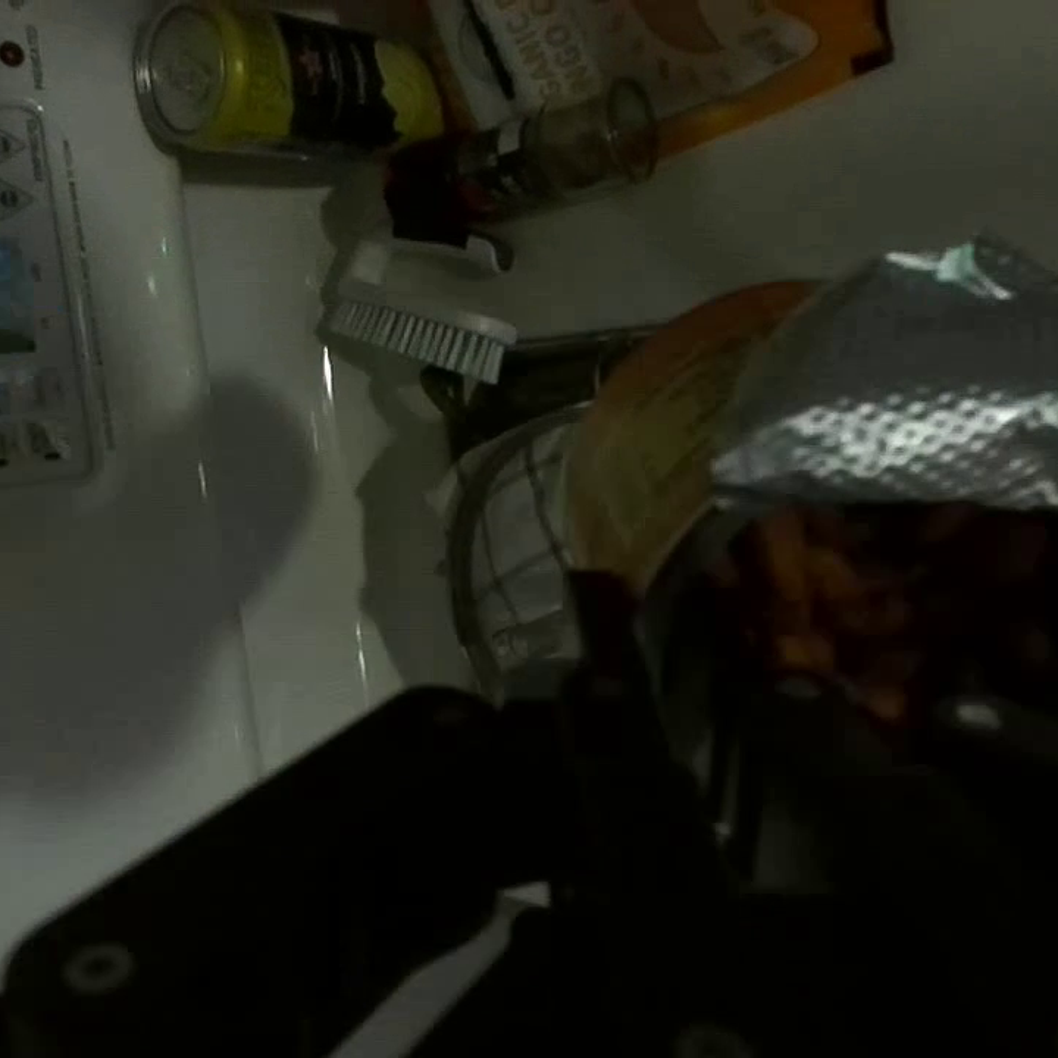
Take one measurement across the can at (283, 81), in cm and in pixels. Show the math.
Real size ≈ 13.6 cm
Opposite edges: (133, 72), (437, 91)
Apparent size = sqrt((437 - 133)^2 + (91 - 72)^2) = 305 px
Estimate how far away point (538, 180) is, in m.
0.461
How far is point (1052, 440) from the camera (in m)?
0.146
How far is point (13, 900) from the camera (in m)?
0.444
